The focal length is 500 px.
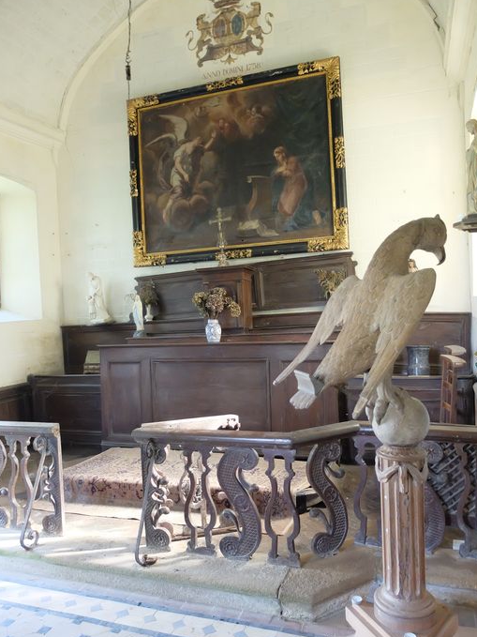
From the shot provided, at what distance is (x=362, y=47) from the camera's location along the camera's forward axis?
576cm

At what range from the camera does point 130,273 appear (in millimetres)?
6854

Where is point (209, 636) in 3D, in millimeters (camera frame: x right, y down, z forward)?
(-125, 1364, 2171)

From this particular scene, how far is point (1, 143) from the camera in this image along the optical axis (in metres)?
6.32

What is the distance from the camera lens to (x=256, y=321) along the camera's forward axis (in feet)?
20.3

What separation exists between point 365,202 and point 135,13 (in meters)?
3.97

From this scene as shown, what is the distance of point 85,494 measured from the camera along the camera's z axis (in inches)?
161

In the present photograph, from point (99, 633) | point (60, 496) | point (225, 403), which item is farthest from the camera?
point (225, 403)

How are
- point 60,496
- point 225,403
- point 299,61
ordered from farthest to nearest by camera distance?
point 299,61
point 225,403
point 60,496

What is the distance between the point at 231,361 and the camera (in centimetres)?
508

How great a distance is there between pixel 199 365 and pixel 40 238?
3243 millimetres

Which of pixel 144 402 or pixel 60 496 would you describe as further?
pixel 144 402

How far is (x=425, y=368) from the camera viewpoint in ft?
17.0

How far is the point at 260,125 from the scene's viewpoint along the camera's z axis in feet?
20.2

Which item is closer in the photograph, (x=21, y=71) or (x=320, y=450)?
(x=320, y=450)

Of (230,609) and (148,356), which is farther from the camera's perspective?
(148,356)

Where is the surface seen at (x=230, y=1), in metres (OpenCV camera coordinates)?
(-0.11, -3.97, 6.30)

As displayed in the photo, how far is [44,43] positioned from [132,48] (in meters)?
1.12

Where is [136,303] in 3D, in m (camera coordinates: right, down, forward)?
(-1.30, -0.19, 6.42)

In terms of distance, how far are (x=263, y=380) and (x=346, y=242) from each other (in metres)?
1.96

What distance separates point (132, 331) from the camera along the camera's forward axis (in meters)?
6.80

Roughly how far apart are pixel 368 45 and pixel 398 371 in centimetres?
370

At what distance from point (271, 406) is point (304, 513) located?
146 cm
